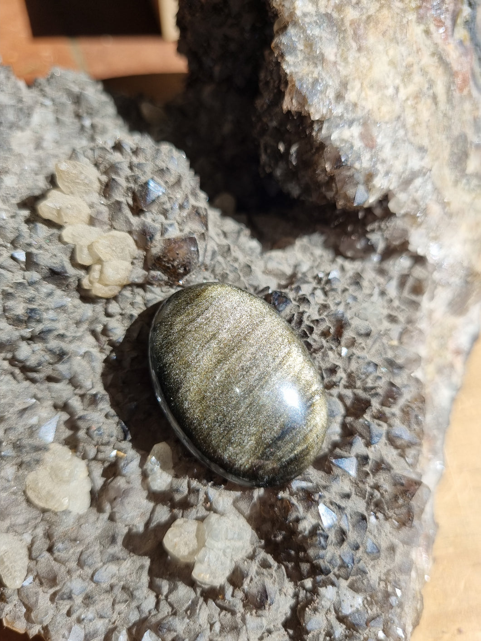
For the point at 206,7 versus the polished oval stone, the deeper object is the point at 206,7.
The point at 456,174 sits 7.1 in from the camera.
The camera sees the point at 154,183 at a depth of 6.3 in.
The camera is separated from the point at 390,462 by 6.3 in.
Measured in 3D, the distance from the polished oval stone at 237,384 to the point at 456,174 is 3.0 in.
